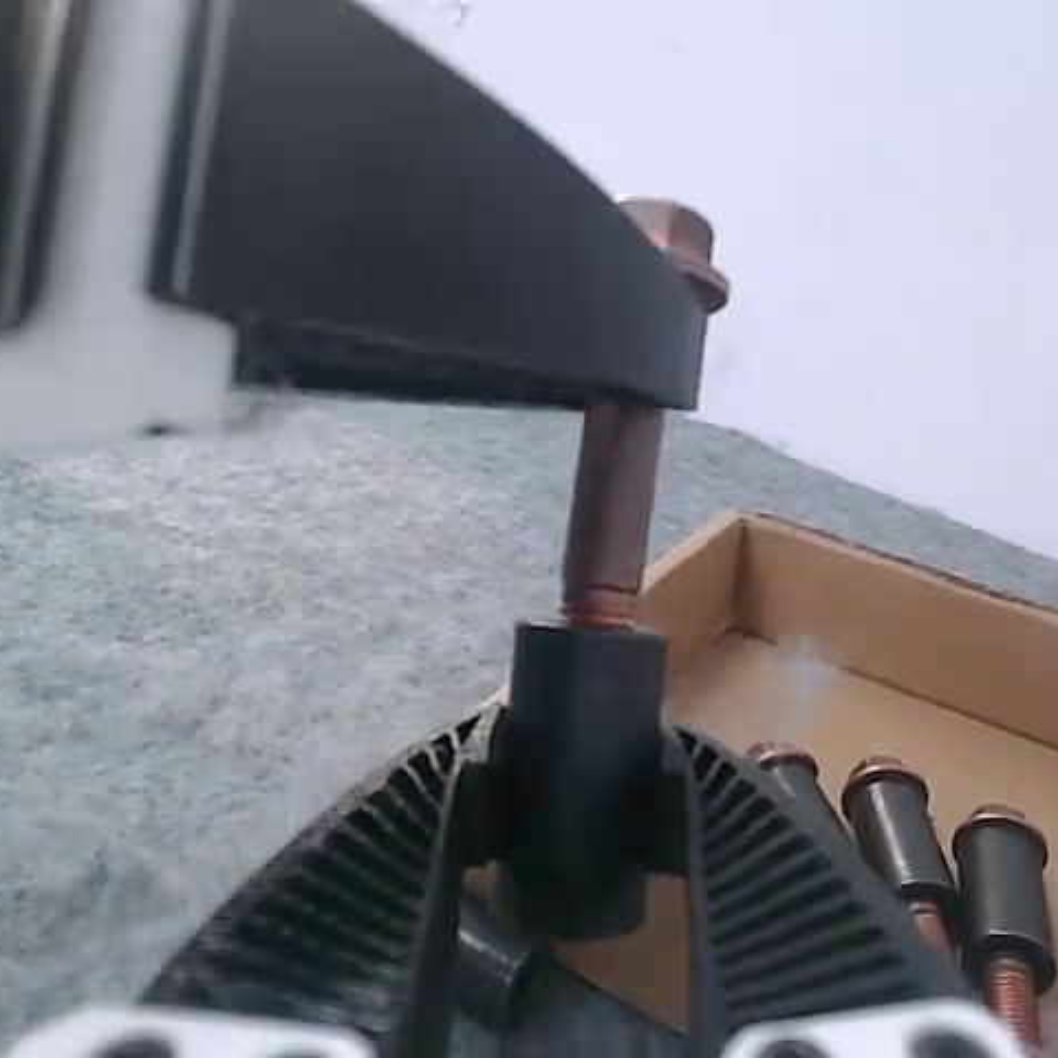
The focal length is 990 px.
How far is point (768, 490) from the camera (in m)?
0.49
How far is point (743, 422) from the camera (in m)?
0.55
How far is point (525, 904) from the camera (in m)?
0.12
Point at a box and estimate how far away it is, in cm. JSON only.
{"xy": [1012, 699], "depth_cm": 30.8}
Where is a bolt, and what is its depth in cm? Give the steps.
Location: (999, 849)
Endpoints: (965, 930), (1049, 924)
Apparent span = sqrt((1049 - 965)**2 + (930 - 924)**2) = 84 px
True span ~ 1.8 cm
Distance = focal length * true span / apparent span = 990 * 1.8 / 84 = 21.2 cm
